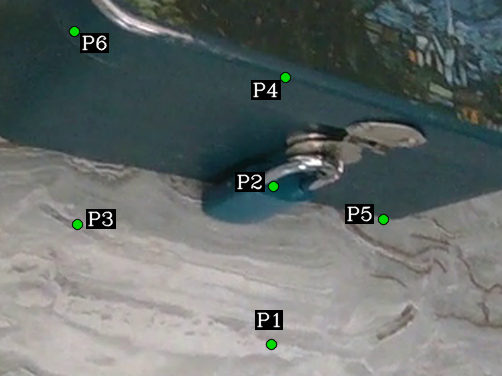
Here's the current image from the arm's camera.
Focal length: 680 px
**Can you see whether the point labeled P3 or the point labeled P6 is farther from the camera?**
point labeled P3

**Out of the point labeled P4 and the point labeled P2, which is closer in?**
point labeled P4

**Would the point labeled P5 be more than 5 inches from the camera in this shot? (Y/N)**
Y

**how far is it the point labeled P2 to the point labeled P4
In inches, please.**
2.3

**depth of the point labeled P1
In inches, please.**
8.5

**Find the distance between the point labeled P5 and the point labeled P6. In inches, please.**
6.5

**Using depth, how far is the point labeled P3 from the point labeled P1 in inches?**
3.0

